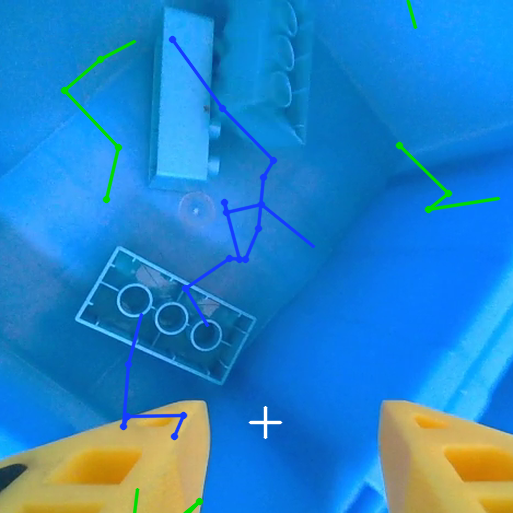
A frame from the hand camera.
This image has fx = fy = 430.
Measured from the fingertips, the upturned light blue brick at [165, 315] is 4.2 inches away.
